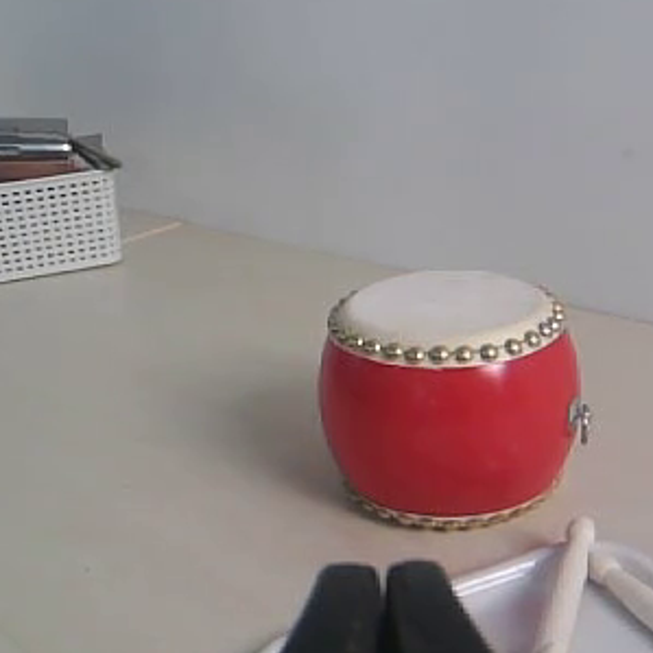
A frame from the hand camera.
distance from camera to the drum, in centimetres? It's roughly 51.7 cm from the lens.
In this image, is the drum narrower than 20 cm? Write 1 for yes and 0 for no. 1
